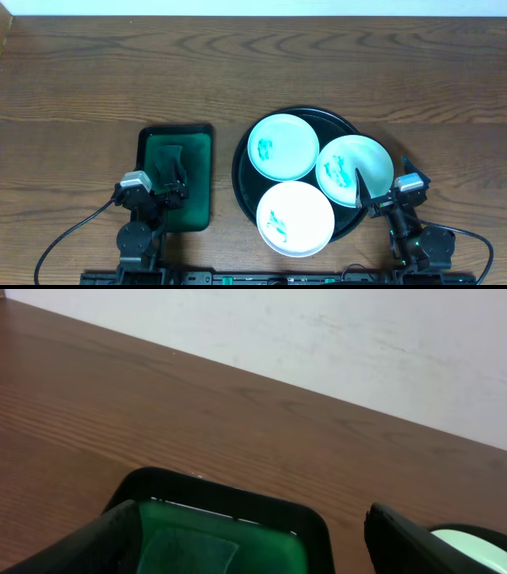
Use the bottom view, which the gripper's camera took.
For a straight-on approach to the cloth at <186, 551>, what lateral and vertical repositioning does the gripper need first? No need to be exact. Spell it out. Left: five centimetres, then down: twelve centimetres
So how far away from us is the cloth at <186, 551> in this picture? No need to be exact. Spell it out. Twenty-two centimetres
